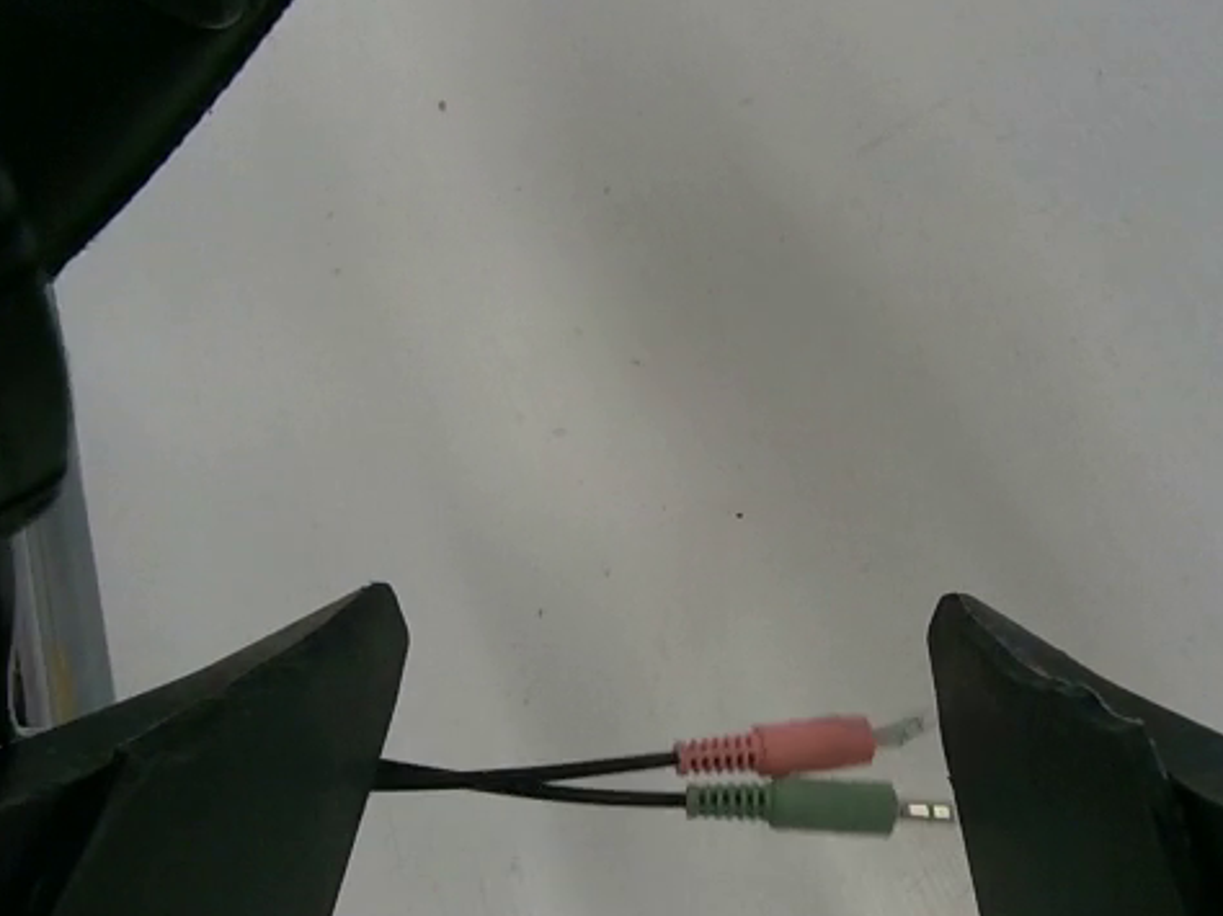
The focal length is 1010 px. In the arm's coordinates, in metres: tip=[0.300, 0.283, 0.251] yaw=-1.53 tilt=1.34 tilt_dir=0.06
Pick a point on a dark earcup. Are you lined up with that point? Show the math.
Dark earcup: pixel (63, 27)
Where the gripper would land if lowered vertically: (745, 838)
Error right in the image ~ -0.063 m
Error up in the image ~ 0.049 m
Image right, in the arm's axes = (cos(yaw), sin(yaw)) = (cos(-1.53), sin(-1.53)) = (0.041, -0.999)
Image up, in the arm's axes = (-sin(yaw), cos(yaw)) = (0.999, 0.041)
Move = error right * image right + error up * image up = -0.063 * (0.041, -0.999) + 0.049 * (0.999, 0.041) = (0.046, 0.065) m
Target = tip + move = (0.300, 0.283) + (0.046, 0.065) = (0.346, 0.348) m
Length of the move = sqrt(0.046**2 + 0.065**2) = 0.080 m
Lined up (within 0.02 m)? 0.080 >= 0.02, so no
